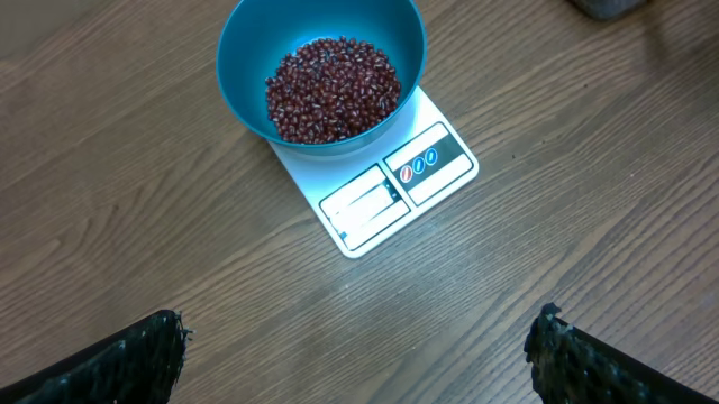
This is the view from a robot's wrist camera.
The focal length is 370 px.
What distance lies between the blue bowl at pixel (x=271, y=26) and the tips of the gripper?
approximately 31.9 cm
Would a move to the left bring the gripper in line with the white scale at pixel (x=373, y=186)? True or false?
false
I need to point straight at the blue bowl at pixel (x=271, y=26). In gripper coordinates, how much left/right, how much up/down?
left by 8.3 cm, up by 7.1 cm
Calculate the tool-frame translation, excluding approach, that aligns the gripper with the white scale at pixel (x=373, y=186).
right by 1.2 cm, down by 6.5 cm
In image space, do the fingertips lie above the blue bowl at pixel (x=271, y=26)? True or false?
false
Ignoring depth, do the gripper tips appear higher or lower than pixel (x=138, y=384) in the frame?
higher
